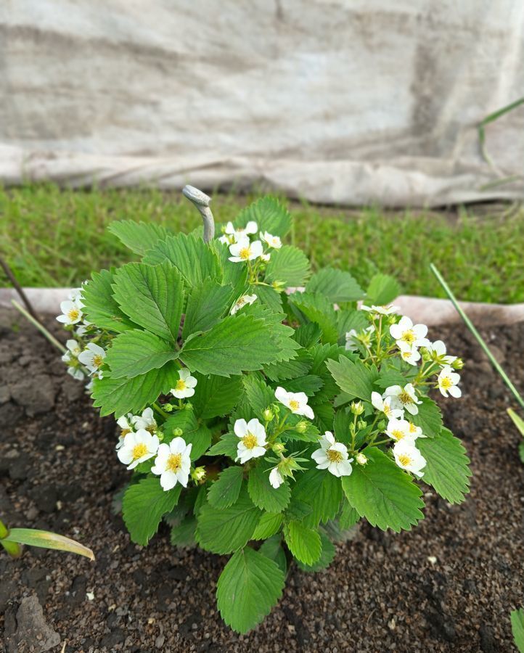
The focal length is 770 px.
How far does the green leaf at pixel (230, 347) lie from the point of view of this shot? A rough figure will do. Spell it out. twenty-three inches
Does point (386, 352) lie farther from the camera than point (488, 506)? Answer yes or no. no
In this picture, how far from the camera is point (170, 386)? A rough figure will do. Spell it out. twenty-three inches
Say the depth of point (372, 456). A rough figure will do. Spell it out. twenty-three inches
